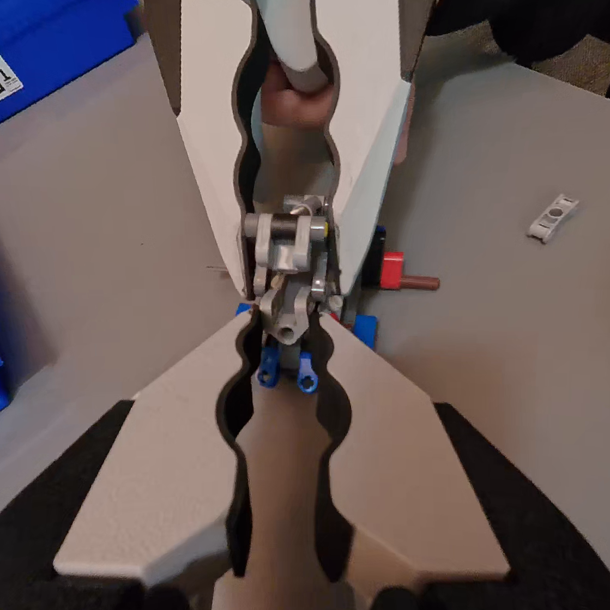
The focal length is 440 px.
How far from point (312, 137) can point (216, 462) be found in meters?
0.22

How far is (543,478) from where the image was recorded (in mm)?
141

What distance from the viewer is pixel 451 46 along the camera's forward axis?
28.1 cm

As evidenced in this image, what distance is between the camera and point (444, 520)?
0.224 ft

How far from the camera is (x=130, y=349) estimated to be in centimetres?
20.8

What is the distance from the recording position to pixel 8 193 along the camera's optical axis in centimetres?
30.9

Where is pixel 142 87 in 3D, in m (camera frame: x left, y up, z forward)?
(0.122, 0.156, 0.344)

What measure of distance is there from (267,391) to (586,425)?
0.11m

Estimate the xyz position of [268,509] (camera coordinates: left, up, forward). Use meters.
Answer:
(0.014, -0.076, 0.153)

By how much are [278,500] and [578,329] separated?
0.418 feet

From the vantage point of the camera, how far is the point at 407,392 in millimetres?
99

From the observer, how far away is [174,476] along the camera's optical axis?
74 millimetres

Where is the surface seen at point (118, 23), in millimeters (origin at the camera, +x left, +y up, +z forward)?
(174, 253, 434)

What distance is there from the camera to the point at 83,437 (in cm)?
8.1

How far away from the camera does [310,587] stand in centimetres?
13.5
